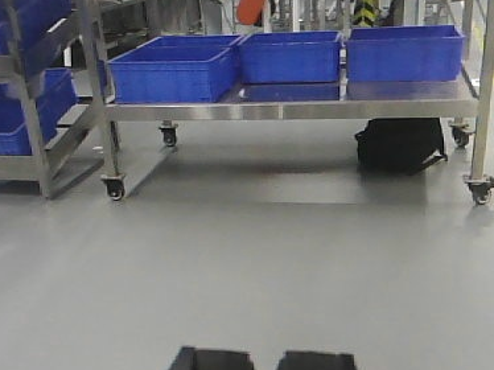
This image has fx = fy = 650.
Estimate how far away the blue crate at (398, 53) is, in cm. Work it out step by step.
True span ≈ 42.1 cm
Edge pixels: (347, 55), (461, 52)
Span in the image = √((461 − 347)² + (55 − 52)²) = 114 px
Distance from the camera = focal length × true span / span in the image = 650 × 42.1 / 114 = 240.0 cm
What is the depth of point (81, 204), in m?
2.566
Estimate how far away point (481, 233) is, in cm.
215.4
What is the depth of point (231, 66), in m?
2.622
